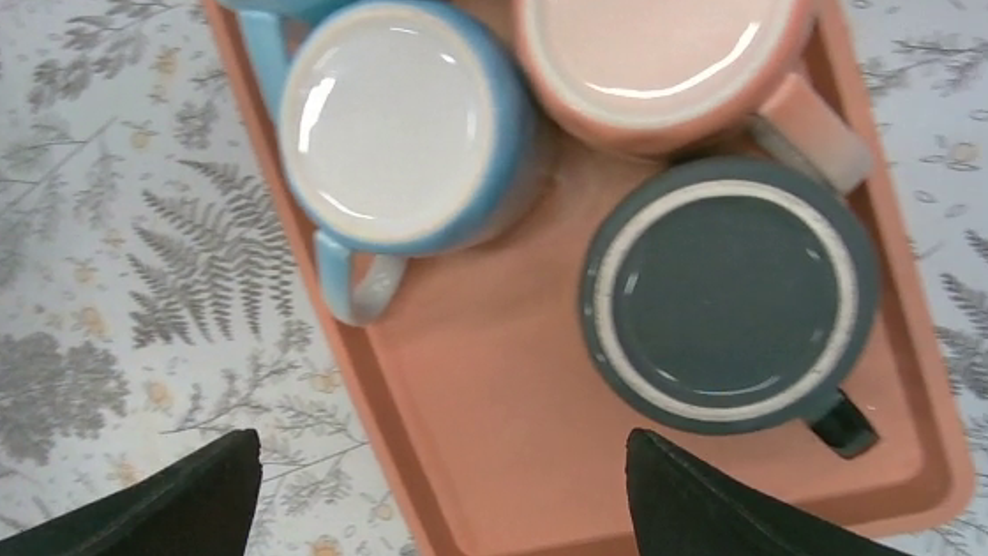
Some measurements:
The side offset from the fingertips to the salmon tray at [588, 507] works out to 67 millimeters to the right.
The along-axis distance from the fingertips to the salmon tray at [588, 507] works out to 72 millimeters.
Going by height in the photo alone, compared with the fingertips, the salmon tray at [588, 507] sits lower.
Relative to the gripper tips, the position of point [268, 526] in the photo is lower.
